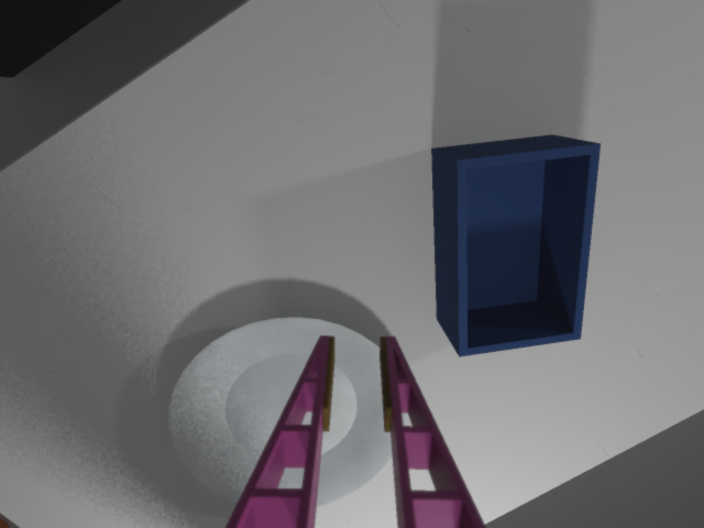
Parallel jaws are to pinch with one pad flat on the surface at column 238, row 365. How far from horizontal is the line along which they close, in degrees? 70
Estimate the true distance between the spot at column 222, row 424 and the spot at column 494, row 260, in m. 0.31
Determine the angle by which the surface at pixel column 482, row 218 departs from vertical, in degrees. 90
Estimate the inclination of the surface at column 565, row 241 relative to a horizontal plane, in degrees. 90
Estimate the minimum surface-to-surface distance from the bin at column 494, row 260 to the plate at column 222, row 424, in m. 0.06
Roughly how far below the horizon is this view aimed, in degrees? 68
